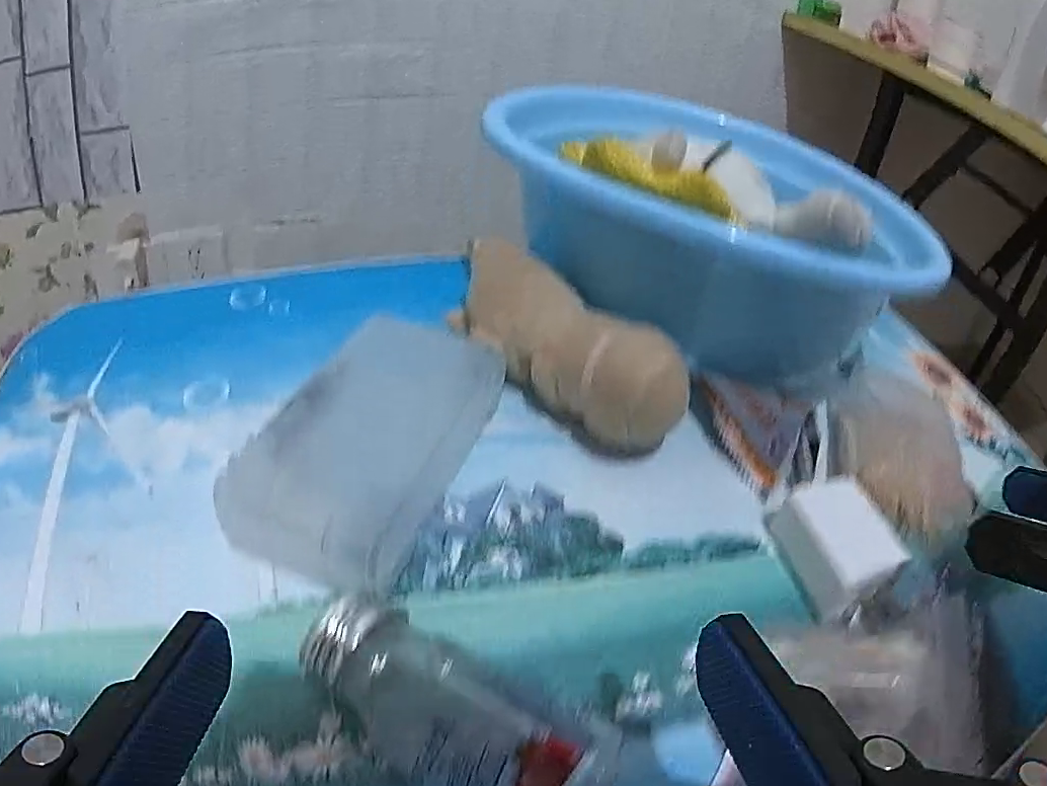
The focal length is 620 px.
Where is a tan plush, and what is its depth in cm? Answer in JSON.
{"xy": [606, 374], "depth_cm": 21.4}
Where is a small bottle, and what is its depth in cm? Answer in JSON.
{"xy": [527, 767], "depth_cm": 12.1}
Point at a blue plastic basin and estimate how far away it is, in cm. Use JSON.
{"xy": [751, 305], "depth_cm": 21.9}
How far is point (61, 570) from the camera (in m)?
0.18
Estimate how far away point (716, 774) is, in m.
0.15
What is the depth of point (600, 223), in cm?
22.5
